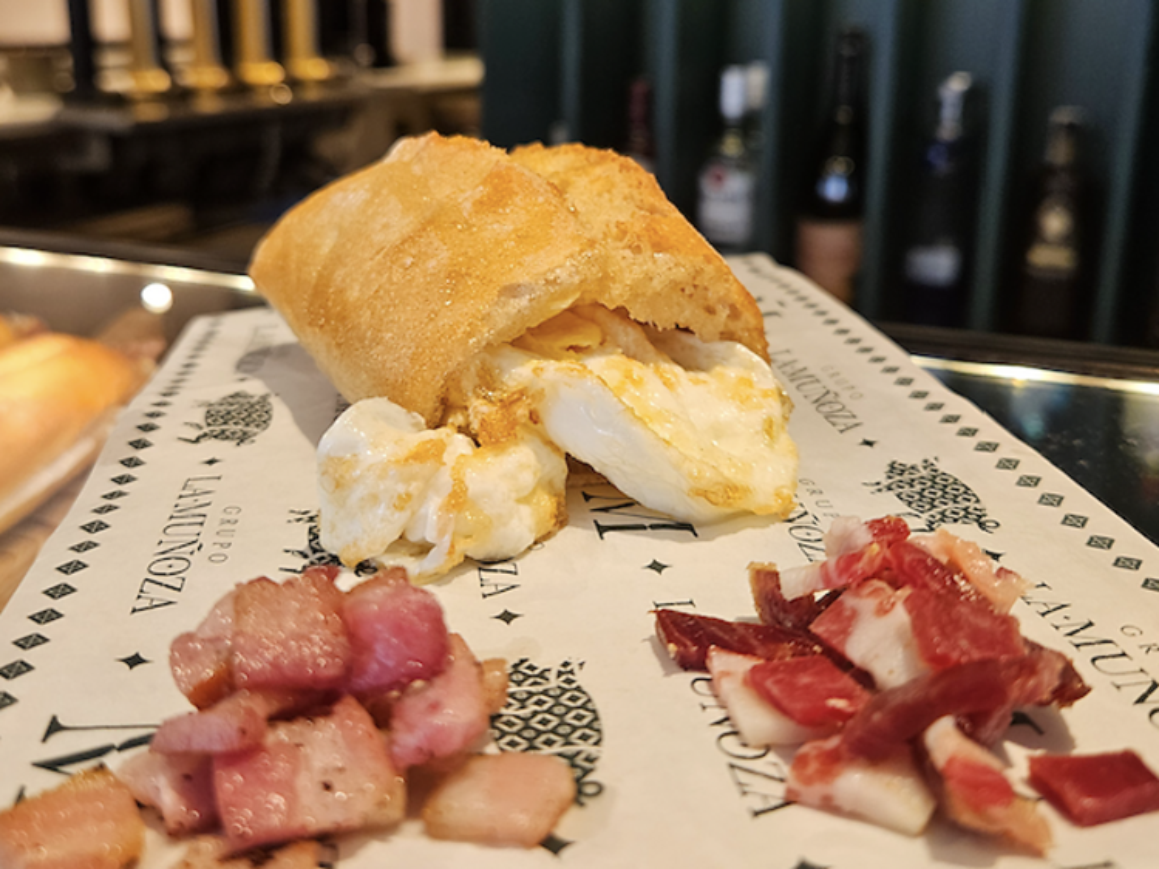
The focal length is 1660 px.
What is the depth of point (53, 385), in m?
0.380
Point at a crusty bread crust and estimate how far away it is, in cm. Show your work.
Position in the image: (482, 263)
Opposite edges: (255, 277), (710, 249)
Size in the image = √((710 - 255)² + (277 - 249)²) = 456 px
Physical size ≈ 9.3 cm
Distance = focal length · physical size / size in the image = 1660 · 9.3 / 456 = 33.9 cm
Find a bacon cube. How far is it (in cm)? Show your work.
Position in the image: (309, 781)
Opposite edges: (218, 804), (390, 759)
Size in the image = √((390 - 218)² + (804 - 759)²) = 178 px
Physical size ≈ 2.6 cm
Distance = focal length · physical size / size in the image = 1660 · 2.6 / 178 = 24.2 cm
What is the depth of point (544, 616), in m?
0.292
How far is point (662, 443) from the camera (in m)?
0.314
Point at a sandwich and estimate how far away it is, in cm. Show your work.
Position in the image: (520, 351)
Opposite edges: (255, 282), (784, 421)
Size in the image = √((784 - 255)² + (421 - 282)²) = 547 px
Physical size ≈ 10.8 cm
Distance = focal length · physical size / size in the image = 1660 · 10.8 / 547 = 32.8 cm
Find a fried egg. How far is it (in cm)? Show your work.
Position in the image: (541, 418)
Opposite edges: (323, 492), (787, 399)
Size in the image = √((787 - 323)² + (492 - 399)²) = 473 px
Physical size ≈ 9.1 cm
Distance = focal length · physical size / size in the image = 1660 · 9.1 / 473 = 31.9 cm
